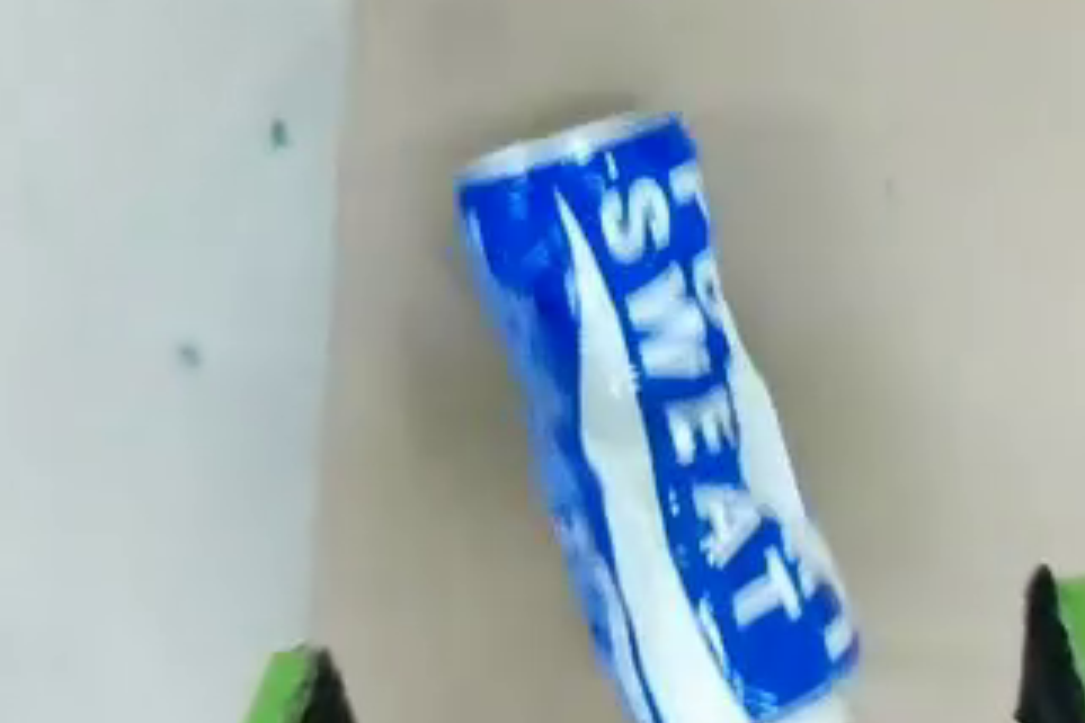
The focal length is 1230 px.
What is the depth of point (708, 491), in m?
0.243
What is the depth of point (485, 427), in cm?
29.0
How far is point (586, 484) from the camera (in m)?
0.245
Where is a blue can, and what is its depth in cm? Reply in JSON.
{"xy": [694, 552], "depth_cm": 24.0}
